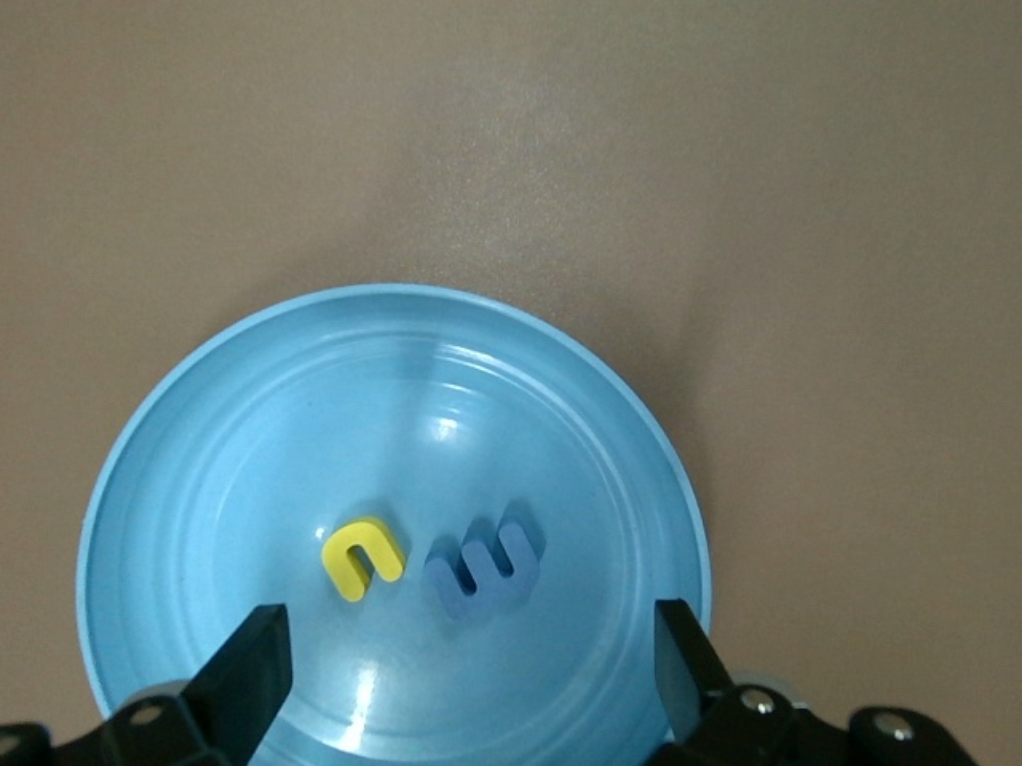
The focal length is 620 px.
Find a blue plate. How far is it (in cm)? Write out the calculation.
Pixel: (431, 410)
Edge pixels: (85, 525), (700, 525)
Apparent span = 700 - 85 = 615 px
Real span ≈ 18.9 cm
Distance = focal length × real span / apparent span = 620 × 18.9 / 615 = 19.1 cm
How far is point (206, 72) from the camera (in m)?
0.205
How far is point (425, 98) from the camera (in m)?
0.207
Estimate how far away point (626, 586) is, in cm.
21.0
